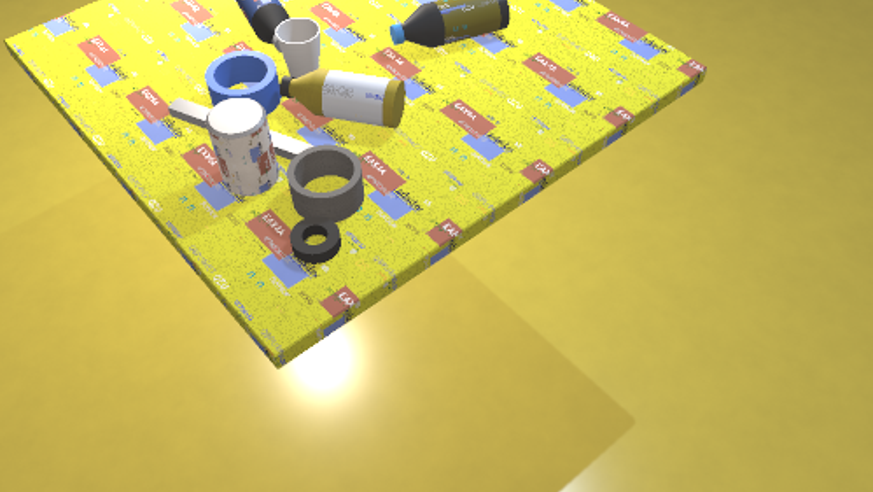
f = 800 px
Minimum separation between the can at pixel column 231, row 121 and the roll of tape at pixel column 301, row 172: 27 mm
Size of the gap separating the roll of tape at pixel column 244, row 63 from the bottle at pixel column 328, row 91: 12 mm
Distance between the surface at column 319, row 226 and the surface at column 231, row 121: 166 mm
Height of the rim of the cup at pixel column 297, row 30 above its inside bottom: 75 mm
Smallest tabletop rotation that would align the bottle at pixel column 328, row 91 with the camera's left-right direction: 14°
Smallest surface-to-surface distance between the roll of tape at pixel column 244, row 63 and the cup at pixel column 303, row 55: 17 mm
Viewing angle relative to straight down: 39°
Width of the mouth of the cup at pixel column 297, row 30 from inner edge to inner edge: 59 mm
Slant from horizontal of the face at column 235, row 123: 1°
